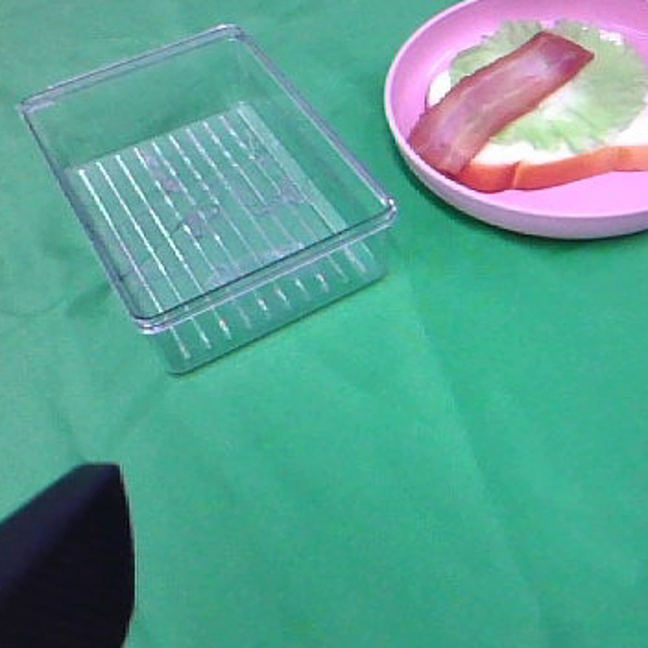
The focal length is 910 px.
### How far in front of the end effector tip, along its axis, is the bacon strip near <516, 82>?
[a] 42.7 cm
[b] 9.8 cm
[c] 20.4 cm
a

### In order to align with the bacon strip near <516, 82>, should the arm translate left or right?
[a] right
[b] left
a

